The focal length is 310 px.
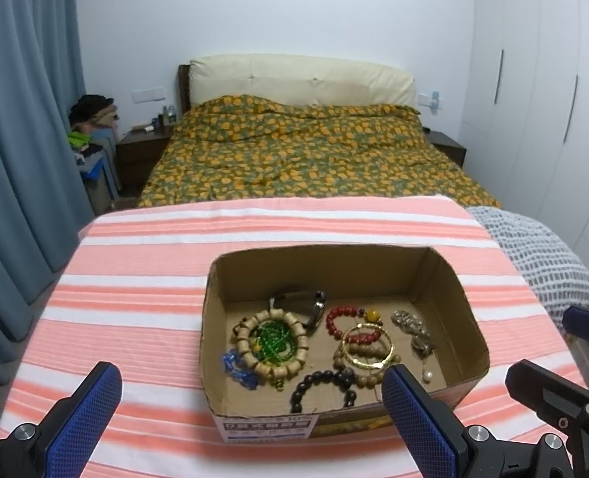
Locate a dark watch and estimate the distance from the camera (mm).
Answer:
[316,302], 374 mm

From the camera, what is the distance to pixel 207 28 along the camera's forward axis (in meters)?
1.785

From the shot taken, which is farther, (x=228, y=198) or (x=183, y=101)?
(x=183, y=101)

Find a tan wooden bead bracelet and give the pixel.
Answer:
[272, 343]

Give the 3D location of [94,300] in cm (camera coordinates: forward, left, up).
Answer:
(39.1, 30.1, -8.7)

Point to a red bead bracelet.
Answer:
[341,323]

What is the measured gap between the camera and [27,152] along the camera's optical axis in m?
1.103

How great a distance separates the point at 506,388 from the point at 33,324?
5.974ft

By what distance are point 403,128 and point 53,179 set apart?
220.4cm

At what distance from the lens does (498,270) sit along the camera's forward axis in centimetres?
51.8

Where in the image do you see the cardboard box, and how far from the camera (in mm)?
(462, 296), 331 mm

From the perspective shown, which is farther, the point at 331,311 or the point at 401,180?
the point at 401,180

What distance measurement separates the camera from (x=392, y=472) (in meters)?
0.240

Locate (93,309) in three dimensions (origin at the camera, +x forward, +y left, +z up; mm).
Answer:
(376, 292, -98)

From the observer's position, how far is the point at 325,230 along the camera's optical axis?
1.864 ft

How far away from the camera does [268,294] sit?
0.400 m

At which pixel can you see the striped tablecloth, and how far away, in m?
(132, 327), 0.361 m

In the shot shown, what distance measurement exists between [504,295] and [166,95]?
239.1 centimetres

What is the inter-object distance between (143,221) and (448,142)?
97.92 inches

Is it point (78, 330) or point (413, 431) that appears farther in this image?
point (78, 330)

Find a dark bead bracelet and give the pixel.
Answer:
(324,390)

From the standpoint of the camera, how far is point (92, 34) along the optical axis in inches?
62.71

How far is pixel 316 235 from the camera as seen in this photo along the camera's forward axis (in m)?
0.554
